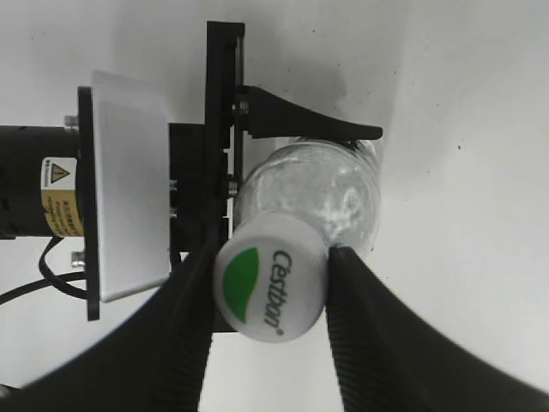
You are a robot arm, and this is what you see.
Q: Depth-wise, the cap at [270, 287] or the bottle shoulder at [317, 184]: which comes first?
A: cap
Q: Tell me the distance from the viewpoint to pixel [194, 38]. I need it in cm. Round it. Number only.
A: 27
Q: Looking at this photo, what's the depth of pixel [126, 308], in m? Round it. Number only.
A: 0.35
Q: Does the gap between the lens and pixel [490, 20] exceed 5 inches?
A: yes
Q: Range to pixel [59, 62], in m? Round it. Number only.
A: 0.30
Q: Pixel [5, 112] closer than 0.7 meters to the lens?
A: yes
